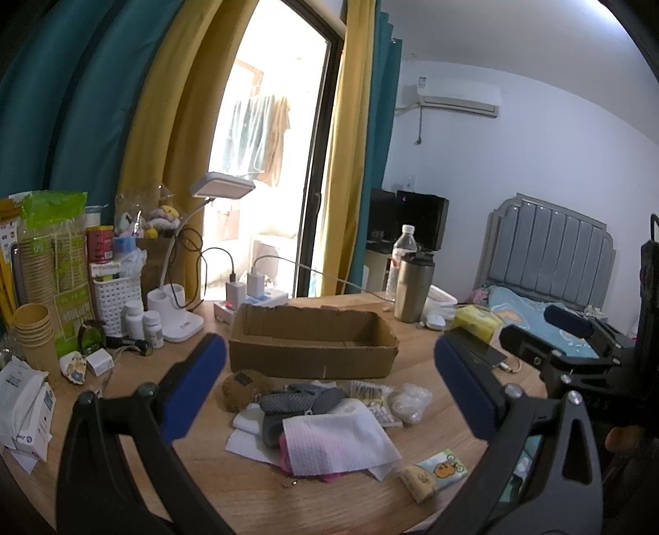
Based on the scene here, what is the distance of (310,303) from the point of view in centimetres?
65.9

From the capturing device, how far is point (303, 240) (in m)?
1.48

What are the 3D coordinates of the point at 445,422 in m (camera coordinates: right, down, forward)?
(0.168, 0.223, 0.282)

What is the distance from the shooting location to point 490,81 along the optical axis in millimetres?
1546

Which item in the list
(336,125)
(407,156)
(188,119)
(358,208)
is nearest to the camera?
(188,119)

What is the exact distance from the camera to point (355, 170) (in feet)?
3.96

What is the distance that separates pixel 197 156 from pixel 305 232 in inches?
37.47

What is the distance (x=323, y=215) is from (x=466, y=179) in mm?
1535

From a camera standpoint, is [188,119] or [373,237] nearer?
[188,119]

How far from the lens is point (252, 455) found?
8.29 inches

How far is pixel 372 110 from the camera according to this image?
3.881ft

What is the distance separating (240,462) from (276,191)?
178.9 centimetres

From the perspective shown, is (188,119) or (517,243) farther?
(517,243)

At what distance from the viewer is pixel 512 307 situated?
1329mm

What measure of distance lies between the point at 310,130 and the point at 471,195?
152.8 cm

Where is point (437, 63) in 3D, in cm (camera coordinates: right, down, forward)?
(110.8, -204.3, 174.2)

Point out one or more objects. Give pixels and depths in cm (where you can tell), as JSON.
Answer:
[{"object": "white tissue", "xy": [338, 443], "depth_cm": 21.9}, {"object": "cardboard box", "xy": [313, 344]}, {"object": "brown plush", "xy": [241, 389], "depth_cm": 28.4}]

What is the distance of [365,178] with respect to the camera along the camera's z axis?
1.27 metres
